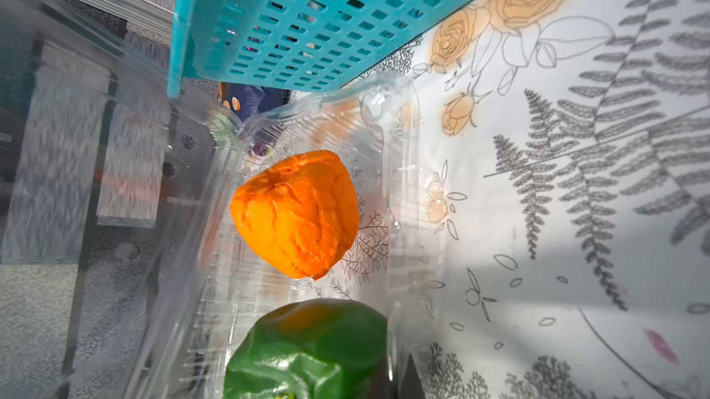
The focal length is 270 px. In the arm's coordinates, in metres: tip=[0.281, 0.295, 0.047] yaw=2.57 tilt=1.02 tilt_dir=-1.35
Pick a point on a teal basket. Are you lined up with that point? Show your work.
Teal basket: at (292, 29)
Going straight down, the gripper lands at: (392, 369)
Error right in the picture ≈ -0.057 m
Error up in the picture ≈ 0.153 m
Picture right, in the arm's axes = (cos(yaw), sin(yaw)) = (cos(2.57), sin(2.57)) = (-0.841, 0.541)
Picture up, in the arm's axes = (-sin(yaw), cos(yaw)) = (-0.541, -0.841)
Move = error right * picture right + error up * picture up = -0.057 * (-0.841, 0.541) + 0.153 * (-0.541, -0.841) = (-0.035, -0.160) m
New position = tip + move = (0.281, 0.295) + (-0.035, -0.160) = (0.246, 0.135) m
Distance to move = sqrt((-0.035)^2 + (-0.160)^2) = 0.164 m
Lined up (within 0.02 m)? 0.164 >= 0.02, so no
